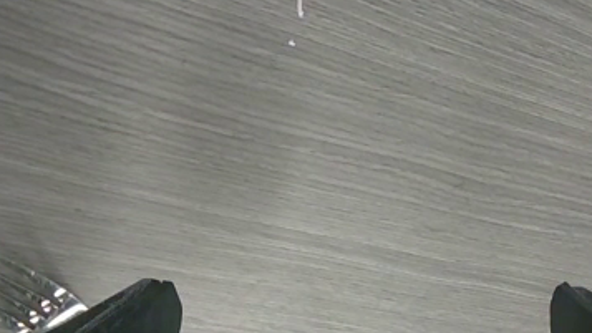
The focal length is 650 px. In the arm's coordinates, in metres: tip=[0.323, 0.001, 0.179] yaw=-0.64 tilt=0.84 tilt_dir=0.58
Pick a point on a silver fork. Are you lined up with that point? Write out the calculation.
Silver fork: pixel (9, 292)
Going straight down, the gripper lands at: (236, 219)
Offset right in the image ~ -0.095 m
Offset up in the image ~ -0.027 m
Image right, in the arm's axes = (cos(yaw), sin(yaw)) = (cos(-0.64), sin(-0.64)) = (0.802, -0.597)
Image up, in the arm's axes = (-sin(yaw), cos(yaw)) = (0.597, 0.802)
Move = offset right * image right + offset up * image up = -0.095 * (0.802, -0.597) + (-0.027) * (0.597, 0.802) = (-0.092, 0.035) m
Target = tip + move = (0.323, 0.001) + (-0.092, 0.035) = (0.231, 0.036) m
Length of the move = sqrt((-0.092)**2 + 0.035**2) = 0.098 m
Lined up (within 0.02 m)? 0.098 >= 0.02, so no
